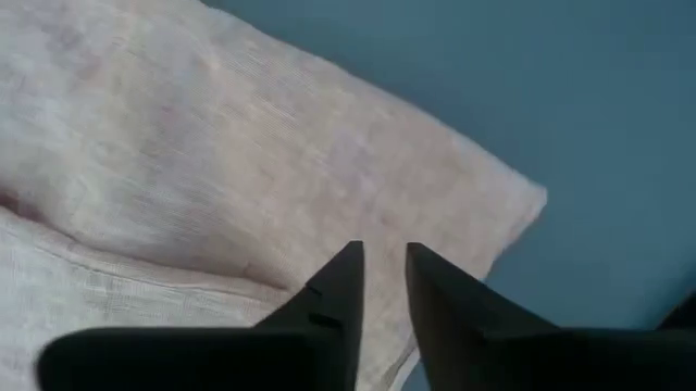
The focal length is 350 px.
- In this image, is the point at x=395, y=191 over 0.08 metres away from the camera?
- Yes.
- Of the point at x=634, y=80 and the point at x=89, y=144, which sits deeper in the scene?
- The point at x=89, y=144.
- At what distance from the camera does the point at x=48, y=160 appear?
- 0.17 metres.
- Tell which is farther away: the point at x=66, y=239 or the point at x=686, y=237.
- The point at x=66, y=239.
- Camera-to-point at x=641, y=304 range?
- 0.16 metres.
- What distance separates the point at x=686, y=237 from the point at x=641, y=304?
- 0.04 metres.
